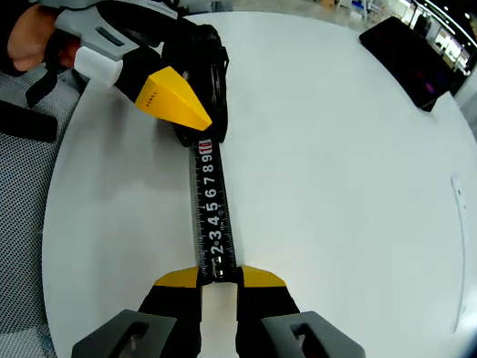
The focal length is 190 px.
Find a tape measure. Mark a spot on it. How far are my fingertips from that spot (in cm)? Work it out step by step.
Where the fingertips would meet: pixel (225, 259), depth: about 12.5 cm
Tape measure: pixel (216, 256), depth: about 11.0 cm
Forward = object depth - fingertip depth = 11.0 - 12.5 = -1.5 cm
Right of the fingertips: about -0.6 cm
Down from the fingertips: about -1.0 cm
Total distance = sqrt(forward^2 + right^2 + down^2) = sqrt((-1.5)^2 + (-0.6)^2 + (-1.0)^2) = 1.9 cm
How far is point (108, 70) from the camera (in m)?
0.095
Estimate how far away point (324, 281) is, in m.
0.114
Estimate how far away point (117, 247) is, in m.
0.131
